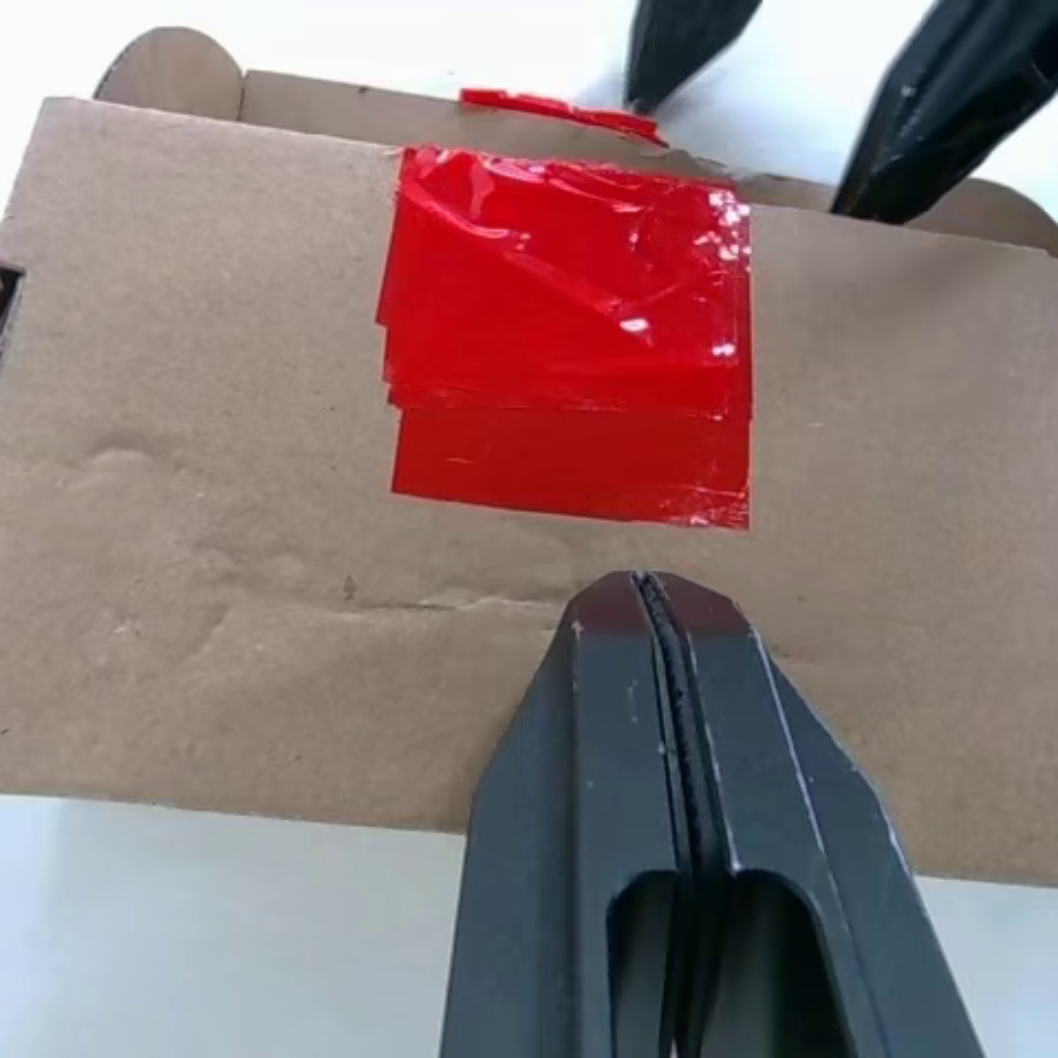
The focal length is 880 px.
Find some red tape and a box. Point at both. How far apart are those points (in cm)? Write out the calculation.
Red tape: at (565, 309), depth: about 11.3 cm
Box: at (168, 594), depth: about 9.6 cm
Offset in the image plane: about 5.6 cm
Depth offset = 11.3 - 9.6 = 1.7 cm
Distance = sqrt(offset in the image plane^2 + depth offset^2) = sqrt(5.6^2 + 1.7^2) = 5.9 cm
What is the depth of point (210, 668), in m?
0.094
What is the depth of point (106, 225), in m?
0.109
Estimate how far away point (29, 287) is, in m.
0.105
